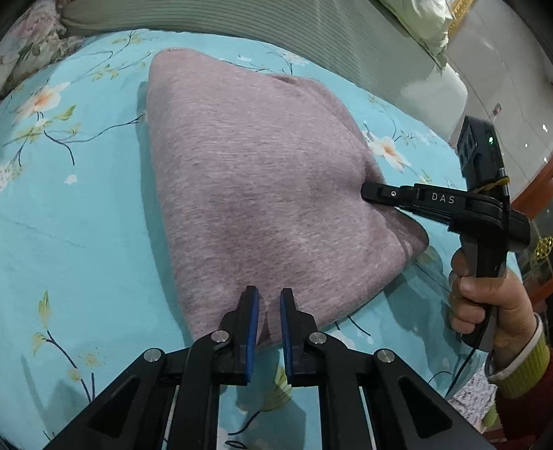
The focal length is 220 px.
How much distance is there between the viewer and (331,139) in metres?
0.198

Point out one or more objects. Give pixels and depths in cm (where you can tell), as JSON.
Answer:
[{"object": "turquoise floral sheet", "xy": [75, 218]}, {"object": "folded mauve garment", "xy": [259, 197], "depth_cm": 13.2}]

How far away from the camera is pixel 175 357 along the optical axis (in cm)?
6.4

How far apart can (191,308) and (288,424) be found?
0.291 ft

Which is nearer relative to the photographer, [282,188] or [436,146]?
[282,188]

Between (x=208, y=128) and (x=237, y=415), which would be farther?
(x=208, y=128)

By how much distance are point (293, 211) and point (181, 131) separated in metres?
0.090

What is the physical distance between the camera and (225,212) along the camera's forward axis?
0.120 m

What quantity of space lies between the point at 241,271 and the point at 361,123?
14.96 inches

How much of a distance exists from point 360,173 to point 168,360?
0.218m

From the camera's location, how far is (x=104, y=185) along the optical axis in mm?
131

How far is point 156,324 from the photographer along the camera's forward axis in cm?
10.0

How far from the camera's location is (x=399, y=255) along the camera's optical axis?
0.567ft

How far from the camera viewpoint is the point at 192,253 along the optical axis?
10.8 centimetres

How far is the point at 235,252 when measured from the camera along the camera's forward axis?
0.118 meters

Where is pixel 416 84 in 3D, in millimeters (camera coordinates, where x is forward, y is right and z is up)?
(522, 464, 472)

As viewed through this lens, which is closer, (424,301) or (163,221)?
(163,221)

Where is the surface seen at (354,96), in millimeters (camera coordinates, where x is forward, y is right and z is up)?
(433, 181, 296)
